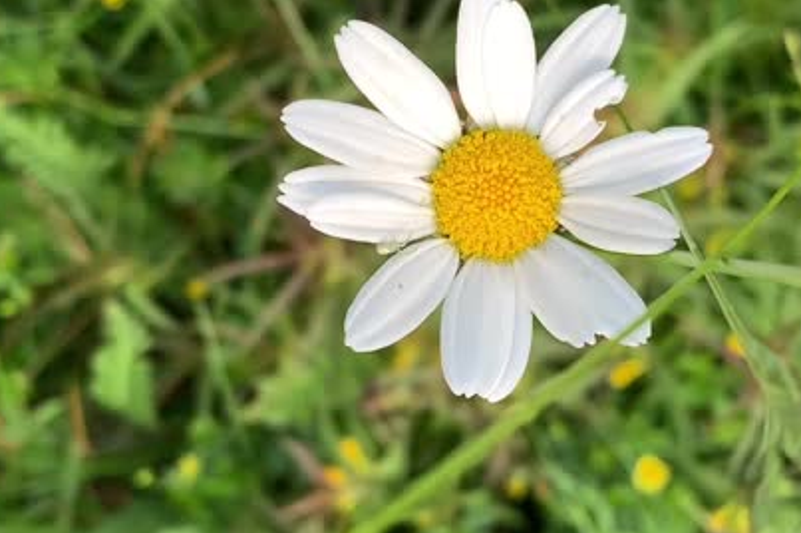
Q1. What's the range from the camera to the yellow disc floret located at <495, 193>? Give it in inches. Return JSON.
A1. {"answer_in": 5.0}

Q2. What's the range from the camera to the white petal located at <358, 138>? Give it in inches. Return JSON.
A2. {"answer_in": 5.0}

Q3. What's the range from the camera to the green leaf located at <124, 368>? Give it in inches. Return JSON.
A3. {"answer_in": 7.0}

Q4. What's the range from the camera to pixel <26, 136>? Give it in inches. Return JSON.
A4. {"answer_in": 6.9}

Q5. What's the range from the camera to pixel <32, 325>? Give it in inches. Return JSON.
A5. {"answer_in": 7.7}

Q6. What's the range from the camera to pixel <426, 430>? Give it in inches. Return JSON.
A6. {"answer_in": 7.5}

